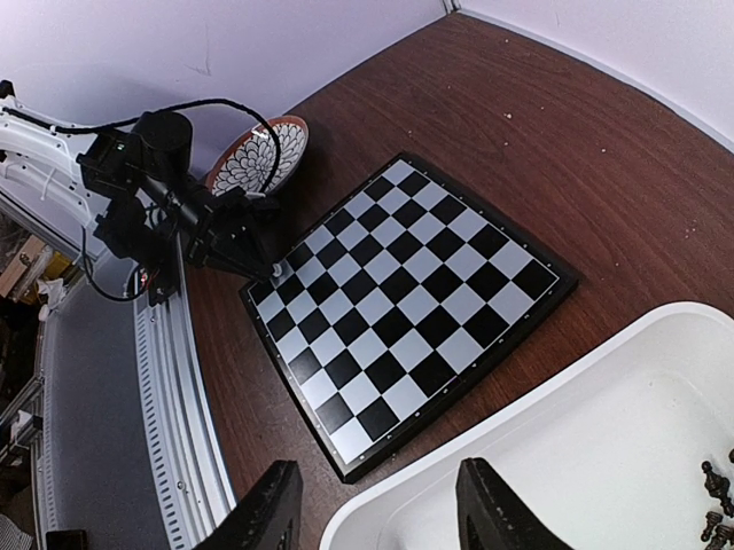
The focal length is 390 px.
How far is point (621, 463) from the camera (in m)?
0.241
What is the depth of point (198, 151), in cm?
72.0
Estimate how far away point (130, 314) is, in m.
0.589
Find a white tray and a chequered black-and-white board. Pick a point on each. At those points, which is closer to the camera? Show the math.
White tray: pixel (602, 449), depth ~ 25.4 cm
Chequered black-and-white board: pixel (414, 287), depth ~ 38.3 cm
Compare the depths: 25.4 < 38.3
Answer: white tray
